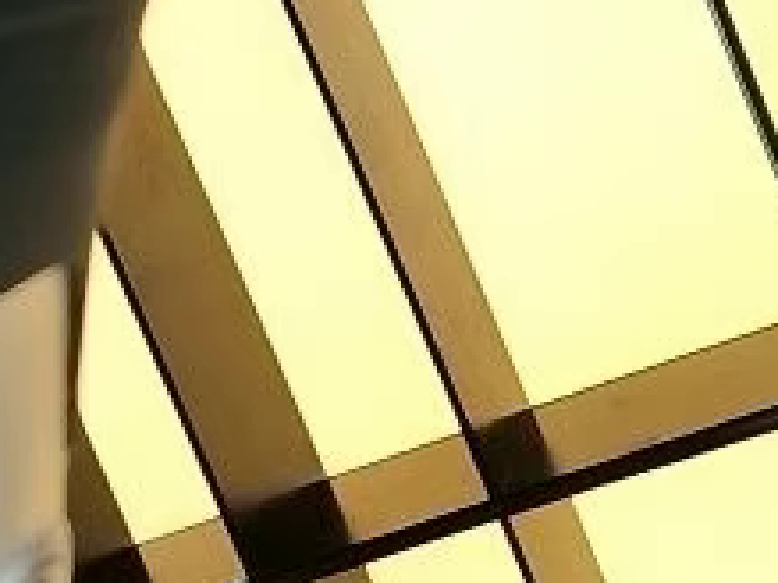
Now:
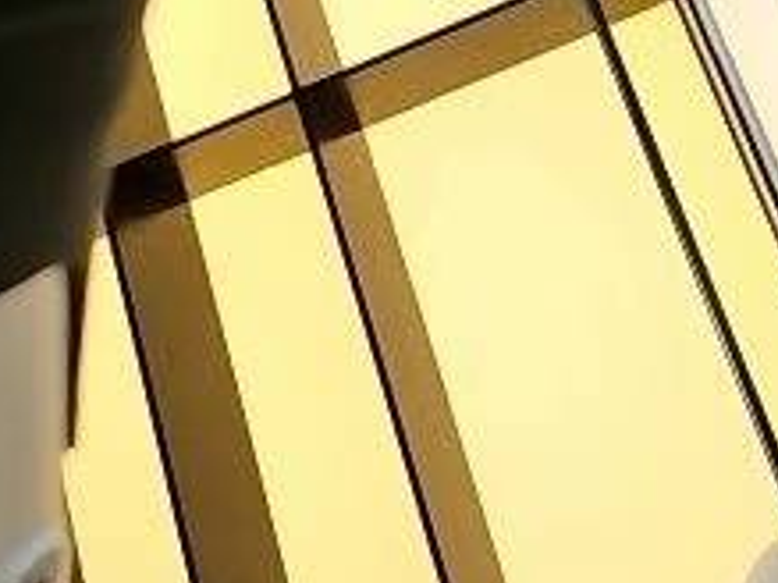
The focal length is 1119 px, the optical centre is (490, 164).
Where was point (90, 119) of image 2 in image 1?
on the gripper
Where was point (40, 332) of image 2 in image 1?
on the gripper
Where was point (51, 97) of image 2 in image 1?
on the gripper
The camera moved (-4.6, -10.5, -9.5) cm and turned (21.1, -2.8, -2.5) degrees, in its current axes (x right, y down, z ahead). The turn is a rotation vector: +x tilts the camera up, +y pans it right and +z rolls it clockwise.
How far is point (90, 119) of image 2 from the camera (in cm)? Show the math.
In image 1: it moves with the camera, so can't triangulate
Depth by eye ≈ 6.5 cm
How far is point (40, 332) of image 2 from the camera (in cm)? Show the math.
In image 1: it moves with the camera, so can't triangulate
Depth by eye ≈ 6.9 cm
